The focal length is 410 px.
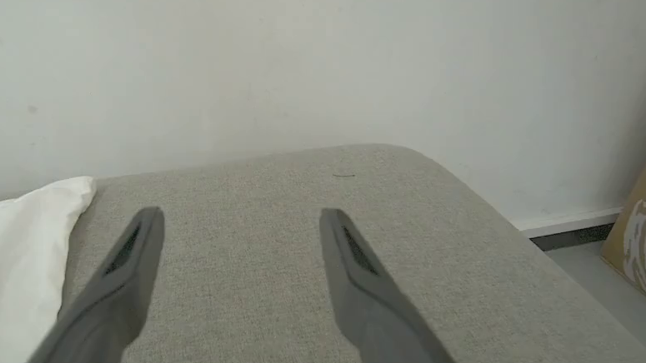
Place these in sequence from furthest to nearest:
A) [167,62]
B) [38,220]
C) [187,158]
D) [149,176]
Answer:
[187,158] > [167,62] > [149,176] > [38,220]

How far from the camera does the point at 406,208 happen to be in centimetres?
36.0

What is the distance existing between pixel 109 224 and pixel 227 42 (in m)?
0.259

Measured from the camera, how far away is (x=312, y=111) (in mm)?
548

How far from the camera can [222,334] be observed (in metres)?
0.233

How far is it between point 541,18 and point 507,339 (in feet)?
1.524

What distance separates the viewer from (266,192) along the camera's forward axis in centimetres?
36.2

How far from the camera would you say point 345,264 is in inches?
3.62

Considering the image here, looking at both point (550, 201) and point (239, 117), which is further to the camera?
point (550, 201)

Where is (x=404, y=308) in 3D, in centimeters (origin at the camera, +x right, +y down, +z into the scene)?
(1.5, 2.3, 8.1)

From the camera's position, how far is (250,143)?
21.53 inches

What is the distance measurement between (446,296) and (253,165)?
218 millimetres

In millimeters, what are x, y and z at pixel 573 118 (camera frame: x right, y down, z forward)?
(367, -95, 680)

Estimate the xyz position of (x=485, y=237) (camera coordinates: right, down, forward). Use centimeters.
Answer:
(12.0, 4.2, 33.9)

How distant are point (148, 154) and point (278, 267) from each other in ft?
1.052

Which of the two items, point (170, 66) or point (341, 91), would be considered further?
point (341, 91)

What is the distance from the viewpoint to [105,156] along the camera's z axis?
0.496 metres

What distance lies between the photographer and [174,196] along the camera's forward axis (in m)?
0.351

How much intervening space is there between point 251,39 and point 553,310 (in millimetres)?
383

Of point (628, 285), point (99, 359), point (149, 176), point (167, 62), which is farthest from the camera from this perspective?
point (628, 285)

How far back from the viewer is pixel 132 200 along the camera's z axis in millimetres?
343

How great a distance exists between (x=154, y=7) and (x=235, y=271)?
0.316 m

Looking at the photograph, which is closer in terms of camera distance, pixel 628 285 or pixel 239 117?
pixel 239 117
